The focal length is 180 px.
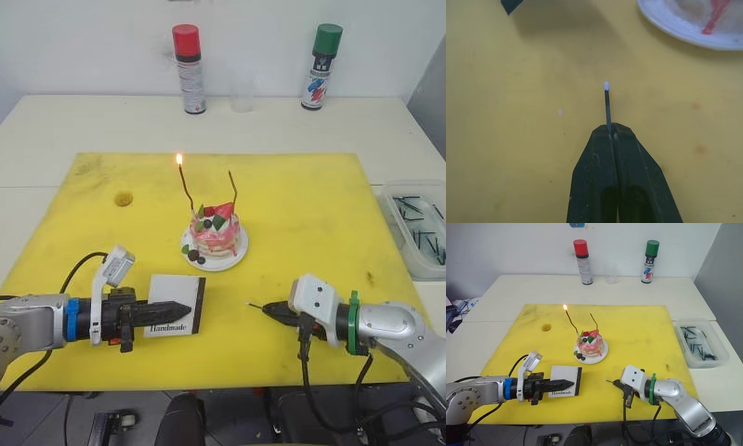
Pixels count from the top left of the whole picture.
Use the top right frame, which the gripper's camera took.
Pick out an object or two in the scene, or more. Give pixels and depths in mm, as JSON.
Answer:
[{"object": "short dark white-tipped match", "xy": [606, 104], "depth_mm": 112}]

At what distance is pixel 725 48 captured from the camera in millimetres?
131

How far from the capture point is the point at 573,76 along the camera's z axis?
0.128 meters

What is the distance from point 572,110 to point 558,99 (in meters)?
0.013

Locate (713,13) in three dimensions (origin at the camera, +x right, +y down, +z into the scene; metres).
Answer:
(0.085, -0.069, 0.129)

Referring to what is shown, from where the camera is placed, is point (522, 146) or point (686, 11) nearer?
point (522, 146)

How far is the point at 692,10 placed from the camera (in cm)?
13.6

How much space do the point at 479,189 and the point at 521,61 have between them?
0.287 ft

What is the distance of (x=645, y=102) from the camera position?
117 mm

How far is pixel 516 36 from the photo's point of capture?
0.149 metres

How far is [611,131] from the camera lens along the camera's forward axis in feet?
0.290

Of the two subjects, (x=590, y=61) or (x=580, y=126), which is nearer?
(x=580, y=126)

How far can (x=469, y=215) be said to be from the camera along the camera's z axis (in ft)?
0.275

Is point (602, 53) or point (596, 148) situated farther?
point (602, 53)

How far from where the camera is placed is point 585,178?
6.3cm

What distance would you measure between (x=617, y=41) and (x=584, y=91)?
58mm

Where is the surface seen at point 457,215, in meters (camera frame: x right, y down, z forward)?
(-0.063, 0.048, 0.084)

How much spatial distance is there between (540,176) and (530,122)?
0.032 meters
